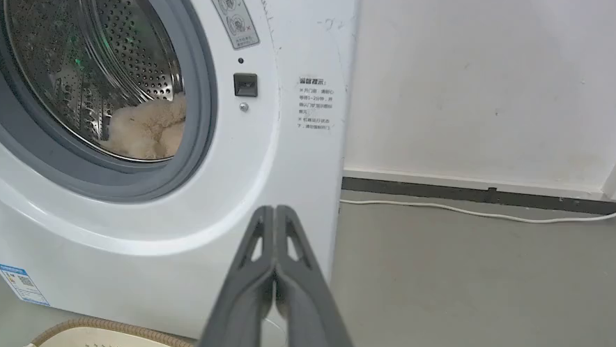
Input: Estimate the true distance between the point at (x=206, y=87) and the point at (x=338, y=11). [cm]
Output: Approximately 14.2 cm.
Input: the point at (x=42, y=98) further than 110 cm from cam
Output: No.
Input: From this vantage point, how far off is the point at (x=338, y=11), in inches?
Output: Approximately 10.5 in.
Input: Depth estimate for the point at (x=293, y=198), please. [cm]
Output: Approximately 36.3 cm.
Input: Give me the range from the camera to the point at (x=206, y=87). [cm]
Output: Approximately 33.0 cm.
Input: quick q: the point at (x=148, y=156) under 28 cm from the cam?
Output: No.
